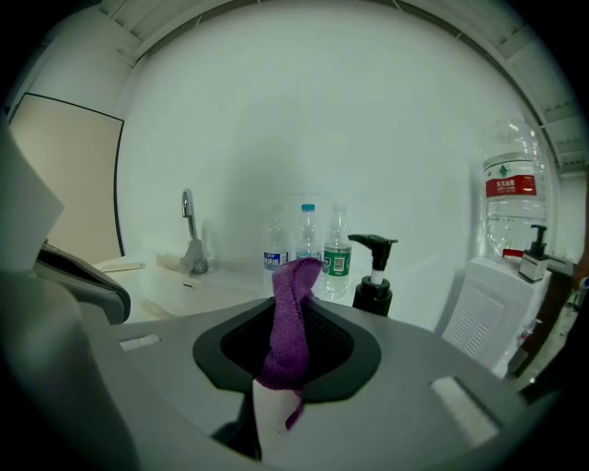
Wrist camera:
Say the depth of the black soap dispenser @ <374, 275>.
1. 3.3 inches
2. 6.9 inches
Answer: 1
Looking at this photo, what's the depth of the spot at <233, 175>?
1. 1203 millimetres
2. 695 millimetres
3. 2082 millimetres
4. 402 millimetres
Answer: 4
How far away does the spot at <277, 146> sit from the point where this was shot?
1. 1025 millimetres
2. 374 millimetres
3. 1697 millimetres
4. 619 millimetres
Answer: 2
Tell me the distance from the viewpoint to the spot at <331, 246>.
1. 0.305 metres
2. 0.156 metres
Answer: 1
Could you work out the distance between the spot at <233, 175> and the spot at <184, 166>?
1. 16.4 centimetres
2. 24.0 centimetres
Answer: 2
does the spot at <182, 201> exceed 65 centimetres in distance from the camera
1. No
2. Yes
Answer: 1
